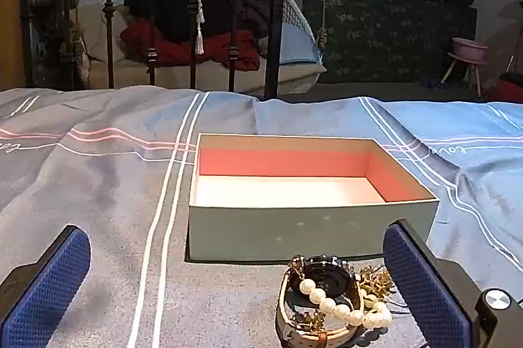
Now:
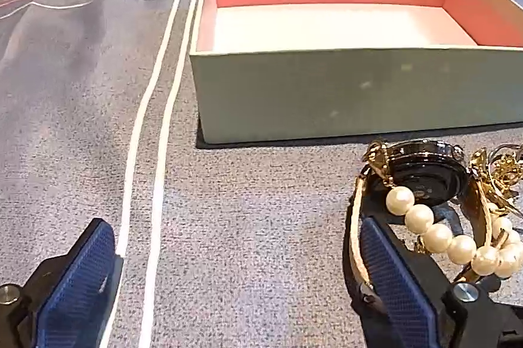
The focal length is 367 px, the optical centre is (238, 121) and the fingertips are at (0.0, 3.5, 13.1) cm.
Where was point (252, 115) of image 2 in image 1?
[222, 244]
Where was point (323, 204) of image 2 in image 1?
[260, 294]
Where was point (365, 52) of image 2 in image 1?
[301, 210]
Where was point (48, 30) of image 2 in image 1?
[73, 170]
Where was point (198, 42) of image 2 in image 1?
[186, 197]
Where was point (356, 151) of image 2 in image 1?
[285, 268]
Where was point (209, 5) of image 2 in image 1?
[195, 173]
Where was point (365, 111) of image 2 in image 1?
[291, 244]
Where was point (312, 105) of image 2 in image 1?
[262, 238]
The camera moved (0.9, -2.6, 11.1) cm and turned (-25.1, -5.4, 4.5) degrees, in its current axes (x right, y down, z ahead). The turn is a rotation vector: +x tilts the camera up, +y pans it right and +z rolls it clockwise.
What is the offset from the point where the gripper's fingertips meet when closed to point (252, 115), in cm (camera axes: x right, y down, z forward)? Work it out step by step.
Match in image 1: (222, 244)
Lens distortion: too large to triangulate
Estimated depth ≈ 15.8 cm
Right of the camera = (x − centre x) × depth / focal length = (252 − 238) × 15.8 / 367 = 0.6 cm
Down from the camera = (y − centre y) × depth / focal length = (115 − 121) × 15.8 / 367 = -0.3 cm
Offset = (right, down, depth) − fingertips = (0.6, -0.3, 15.8) − (0.0, 3.5, 13.1) = (0.6, -3.8, 2.7) cm
If I closed now, would that point be between the fingertips? no
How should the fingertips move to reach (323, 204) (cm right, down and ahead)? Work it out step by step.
Match in image 1: (260, 294)
Lens distortion: too large to triangulate
Estimated depth ≈ 14.2 cm
Right of the camera ≈ 3.4 cm
Down from the camera ≈ 3.4 cm
Offset = (right, down, depth) − fingertips = (3.4, 3.4, 14.2) − (0.0, 3.5, 13.1) = (3.4, -0.1, 1.1) cm
If I closed now, would that point be between the fingertips? maybe
